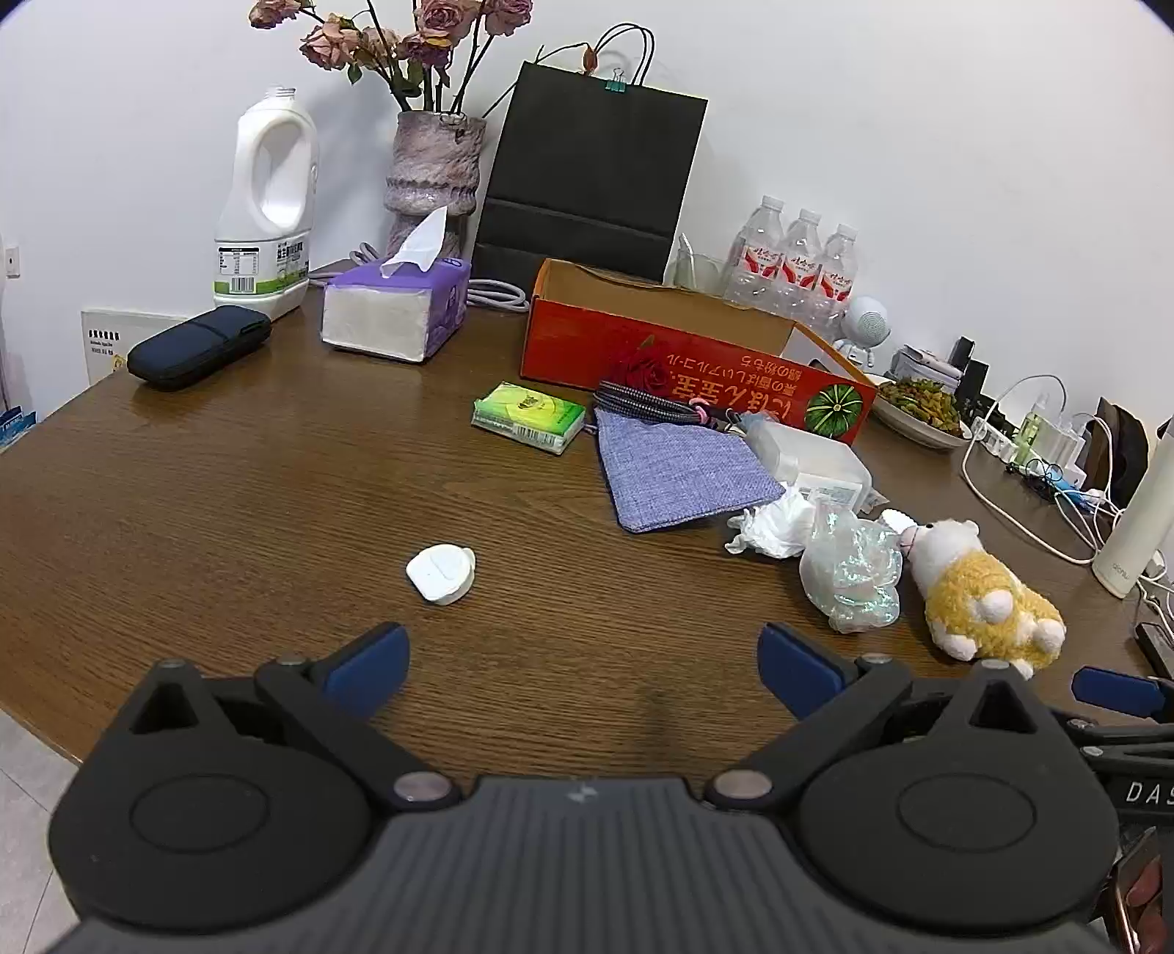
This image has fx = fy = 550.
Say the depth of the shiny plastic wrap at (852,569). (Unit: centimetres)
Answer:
25.1 cm or so.
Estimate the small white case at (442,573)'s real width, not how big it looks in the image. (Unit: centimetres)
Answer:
Best guess: 3.1 cm.
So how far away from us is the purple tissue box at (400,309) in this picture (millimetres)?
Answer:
About 415 mm.
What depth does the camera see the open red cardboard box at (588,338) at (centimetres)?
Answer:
I'd say 43.9 cm.
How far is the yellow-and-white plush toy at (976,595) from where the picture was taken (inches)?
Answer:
About 9.6 in.
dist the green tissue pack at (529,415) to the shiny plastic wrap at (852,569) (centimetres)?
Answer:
22.0 cm
